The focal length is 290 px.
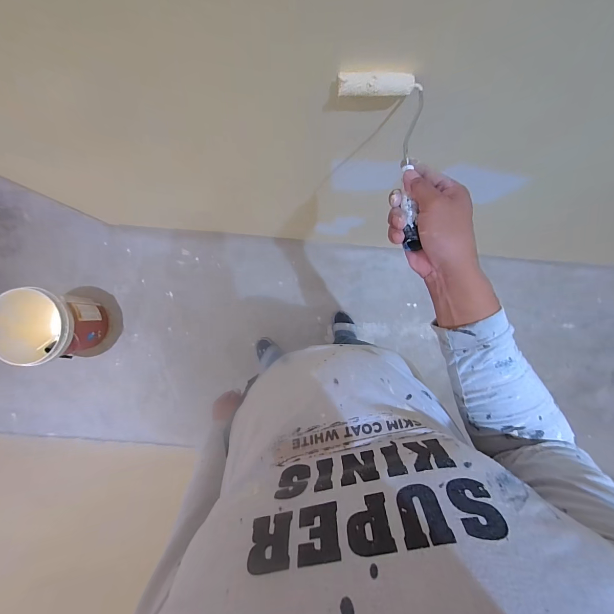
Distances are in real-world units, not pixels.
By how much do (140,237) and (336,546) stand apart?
1541mm

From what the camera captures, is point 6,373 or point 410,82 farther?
point 6,373

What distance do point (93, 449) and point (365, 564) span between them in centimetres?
154.8

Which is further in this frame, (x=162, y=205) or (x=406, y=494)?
(x=162, y=205)

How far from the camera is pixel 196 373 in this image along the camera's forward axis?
57.19 inches

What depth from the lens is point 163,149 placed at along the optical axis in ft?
4.475

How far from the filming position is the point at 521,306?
57.92 inches

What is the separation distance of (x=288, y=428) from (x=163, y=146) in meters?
1.543

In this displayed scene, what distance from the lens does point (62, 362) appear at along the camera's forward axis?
4.412 feet

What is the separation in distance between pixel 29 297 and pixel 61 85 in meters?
0.793

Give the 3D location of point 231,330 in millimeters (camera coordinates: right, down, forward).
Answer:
(-383, 121, 1448)

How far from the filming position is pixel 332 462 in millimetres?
257

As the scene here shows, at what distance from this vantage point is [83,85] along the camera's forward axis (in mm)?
1111

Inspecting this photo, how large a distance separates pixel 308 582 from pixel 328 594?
14mm

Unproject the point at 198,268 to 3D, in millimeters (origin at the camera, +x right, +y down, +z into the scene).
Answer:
(-541, -190, 1420)

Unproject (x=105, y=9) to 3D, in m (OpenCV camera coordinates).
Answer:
(-0.773, -1.138, 1.094)

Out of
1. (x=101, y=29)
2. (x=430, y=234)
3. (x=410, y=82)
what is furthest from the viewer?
(x=101, y=29)

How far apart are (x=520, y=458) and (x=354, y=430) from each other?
0.185 metres

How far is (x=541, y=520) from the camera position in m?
0.182

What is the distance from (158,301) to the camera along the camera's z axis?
1.396 metres

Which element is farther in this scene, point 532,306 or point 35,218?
point 532,306

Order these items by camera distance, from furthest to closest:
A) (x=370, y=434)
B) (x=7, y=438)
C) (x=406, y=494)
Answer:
(x=7, y=438) > (x=370, y=434) > (x=406, y=494)

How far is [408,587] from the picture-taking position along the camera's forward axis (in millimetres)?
159
